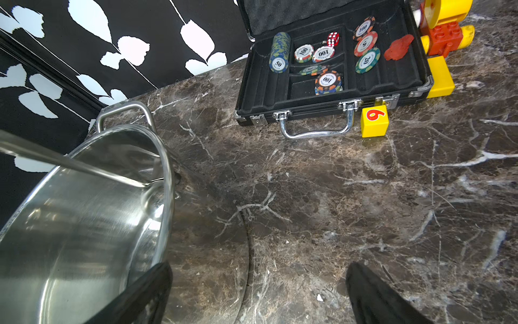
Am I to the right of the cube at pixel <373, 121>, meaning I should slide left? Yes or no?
no

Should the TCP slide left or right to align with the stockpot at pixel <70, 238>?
left

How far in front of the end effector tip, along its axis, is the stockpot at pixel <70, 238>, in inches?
4.5 in

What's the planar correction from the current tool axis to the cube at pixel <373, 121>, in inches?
5.9 in right, 1.3 in up

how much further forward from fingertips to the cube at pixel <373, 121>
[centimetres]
17.1 cm

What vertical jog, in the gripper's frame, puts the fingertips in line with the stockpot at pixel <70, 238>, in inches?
4.1 in down

